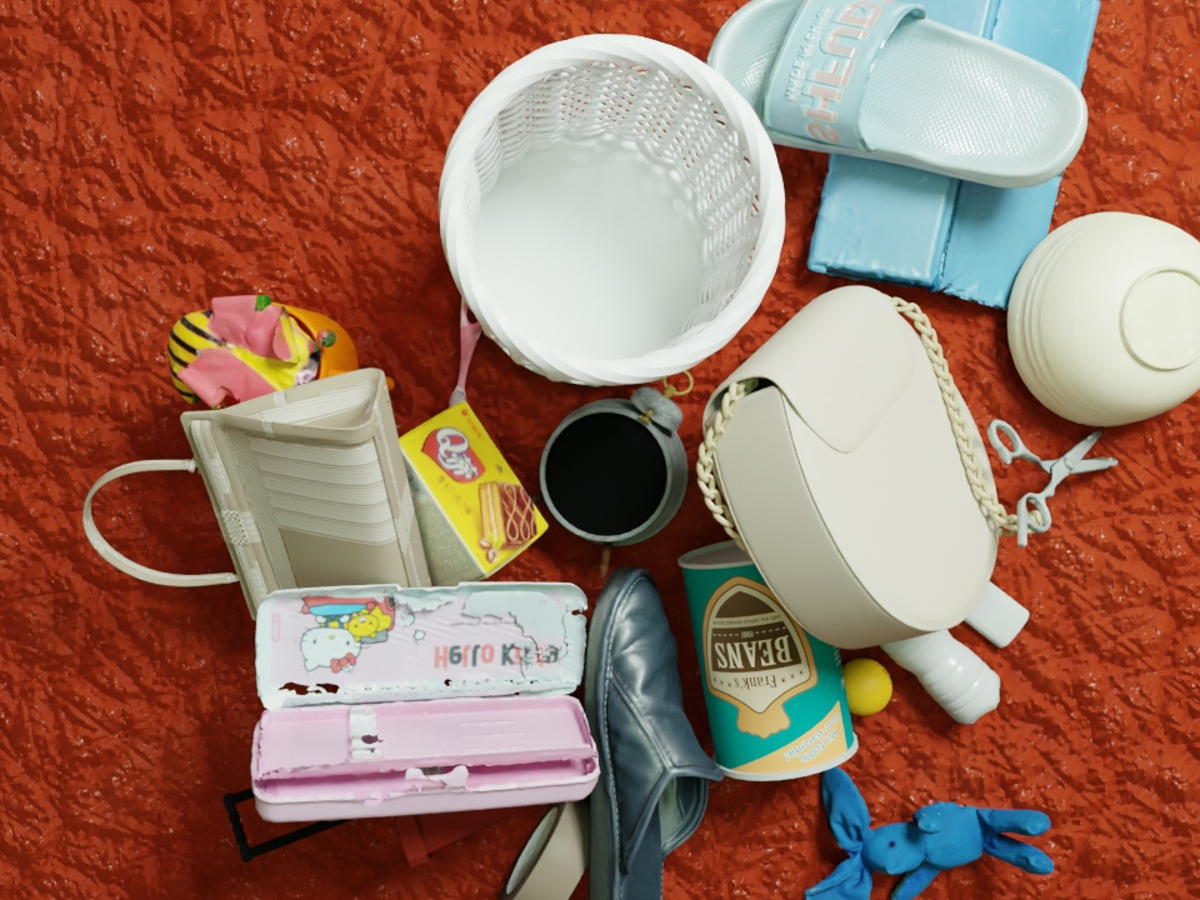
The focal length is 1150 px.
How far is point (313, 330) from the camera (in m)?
0.729
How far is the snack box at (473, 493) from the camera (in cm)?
77.3
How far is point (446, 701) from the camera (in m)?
0.631
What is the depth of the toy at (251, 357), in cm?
69.7
